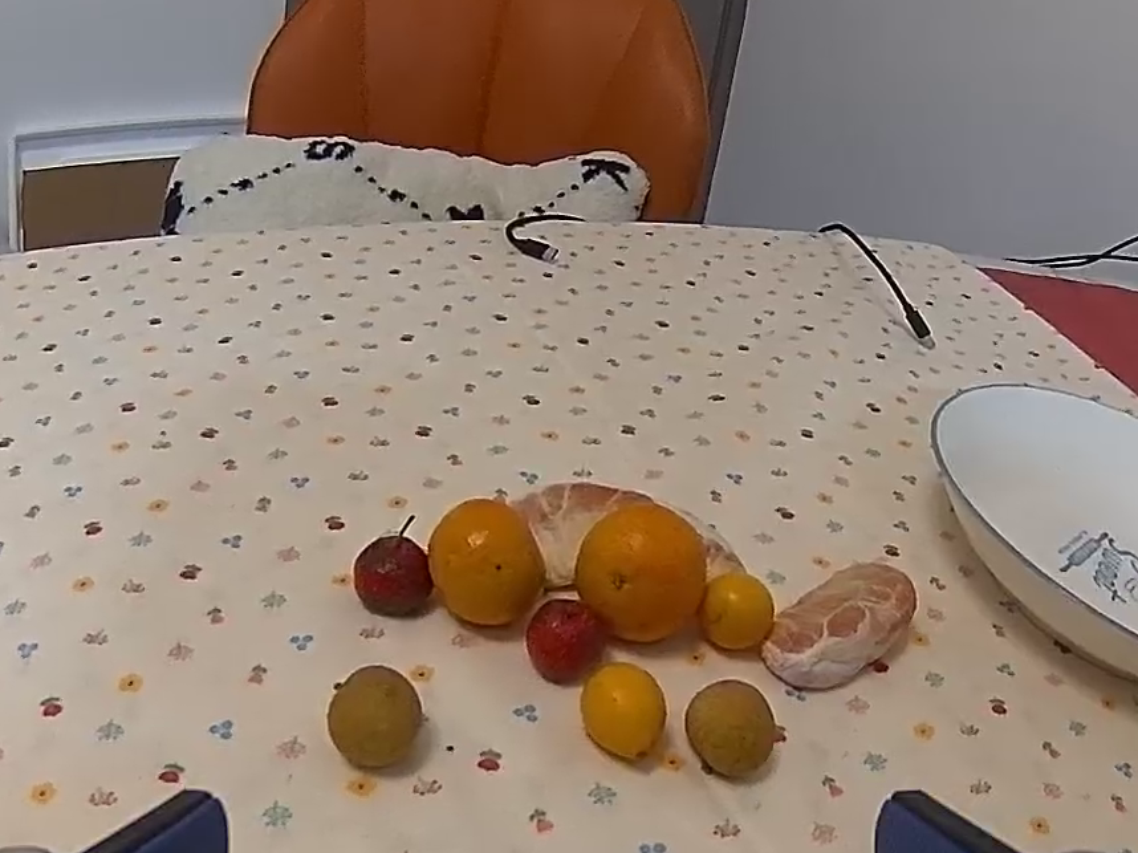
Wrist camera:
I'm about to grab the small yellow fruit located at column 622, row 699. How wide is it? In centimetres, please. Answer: 2.5 centimetres
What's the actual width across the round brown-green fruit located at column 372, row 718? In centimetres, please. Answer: 2.7 centimetres
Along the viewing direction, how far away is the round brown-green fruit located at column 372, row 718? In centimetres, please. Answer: 25.5 centimetres
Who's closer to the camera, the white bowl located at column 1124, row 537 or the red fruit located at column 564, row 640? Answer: the red fruit
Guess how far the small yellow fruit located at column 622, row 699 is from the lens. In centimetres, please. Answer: 27.4 centimetres
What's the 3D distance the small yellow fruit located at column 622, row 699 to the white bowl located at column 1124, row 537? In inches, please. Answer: 11.3 inches
